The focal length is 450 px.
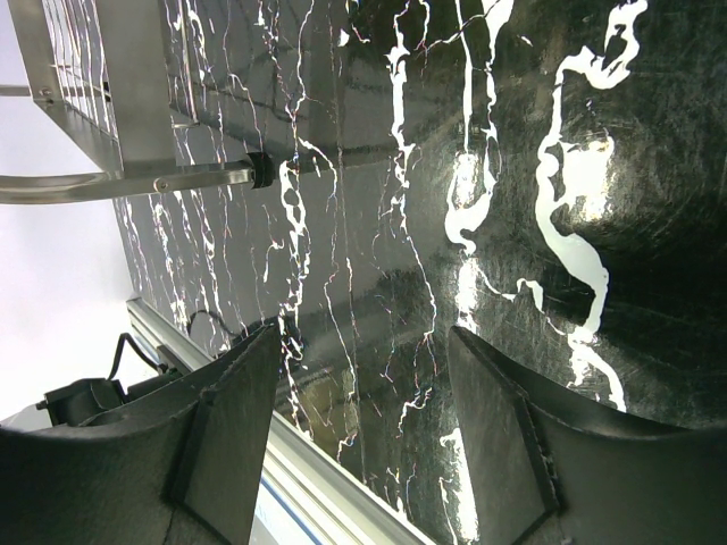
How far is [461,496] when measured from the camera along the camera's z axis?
0.700ft

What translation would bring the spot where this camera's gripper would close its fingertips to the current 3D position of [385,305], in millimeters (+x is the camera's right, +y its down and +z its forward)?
(11, -5, 73)

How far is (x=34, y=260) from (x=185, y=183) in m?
0.614

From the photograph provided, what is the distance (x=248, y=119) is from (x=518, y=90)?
194mm

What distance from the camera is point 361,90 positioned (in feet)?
0.647

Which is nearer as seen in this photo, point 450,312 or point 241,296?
point 450,312

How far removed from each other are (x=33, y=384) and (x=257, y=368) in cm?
82.3

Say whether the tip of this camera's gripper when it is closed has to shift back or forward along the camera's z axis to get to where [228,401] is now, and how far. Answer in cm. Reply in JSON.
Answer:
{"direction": "back", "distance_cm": 5.5}

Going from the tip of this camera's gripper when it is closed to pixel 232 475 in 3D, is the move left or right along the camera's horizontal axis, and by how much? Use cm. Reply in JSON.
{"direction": "left", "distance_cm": 2.8}

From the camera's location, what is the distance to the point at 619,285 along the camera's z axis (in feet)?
0.436

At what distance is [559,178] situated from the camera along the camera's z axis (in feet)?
0.456

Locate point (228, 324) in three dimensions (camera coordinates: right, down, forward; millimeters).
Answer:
(-127, 43, 406)

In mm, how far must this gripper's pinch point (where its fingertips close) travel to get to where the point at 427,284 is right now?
57

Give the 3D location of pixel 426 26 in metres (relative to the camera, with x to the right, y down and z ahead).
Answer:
(0.022, -0.092, 0.163)

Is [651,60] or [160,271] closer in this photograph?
[651,60]

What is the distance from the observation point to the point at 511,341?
16.9 centimetres

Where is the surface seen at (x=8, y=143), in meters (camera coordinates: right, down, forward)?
(-0.529, -0.197, 0.648)

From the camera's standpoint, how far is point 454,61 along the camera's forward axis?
157 mm

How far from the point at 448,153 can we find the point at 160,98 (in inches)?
6.80

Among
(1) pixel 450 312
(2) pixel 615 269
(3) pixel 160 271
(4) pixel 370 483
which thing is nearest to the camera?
(2) pixel 615 269

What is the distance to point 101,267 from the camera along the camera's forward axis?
2.494ft

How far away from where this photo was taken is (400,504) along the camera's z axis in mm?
258

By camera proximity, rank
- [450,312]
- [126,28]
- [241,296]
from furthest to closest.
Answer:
1. [241,296]
2. [126,28]
3. [450,312]

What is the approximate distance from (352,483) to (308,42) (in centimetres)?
27.0

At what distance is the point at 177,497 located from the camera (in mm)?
70

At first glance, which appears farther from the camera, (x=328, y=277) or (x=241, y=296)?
(x=241, y=296)

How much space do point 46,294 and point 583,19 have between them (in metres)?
0.839
